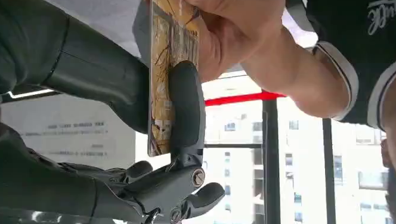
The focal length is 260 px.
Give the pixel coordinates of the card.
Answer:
[168, 67]

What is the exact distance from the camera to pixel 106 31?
2577mm

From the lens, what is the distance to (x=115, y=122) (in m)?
3.12

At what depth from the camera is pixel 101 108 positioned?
10.554 feet

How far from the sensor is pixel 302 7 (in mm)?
873
